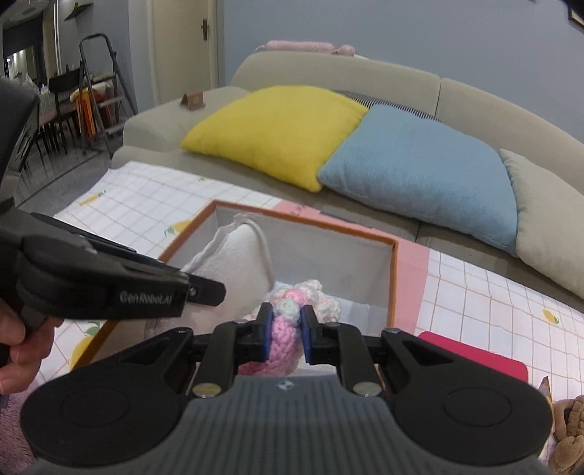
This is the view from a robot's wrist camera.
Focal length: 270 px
### Depth reading at point (x=166, y=150)?
It's about 30.6 inches away.

### Depth reading at point (x=334, y=287)?
It's about 13.4 inches away.

### Depth reading at point (x=362, y=247)?
It's about 11.3 inches away.

### Depth reading at point (x=408, y=303)?
It's about 13.7 inches away.

### Depth reading at point (x=273, y=193)?
It's about 22.3 inches away.

### Depth reading at point (x=262, y=205)?
It's about 20.3 inches away.

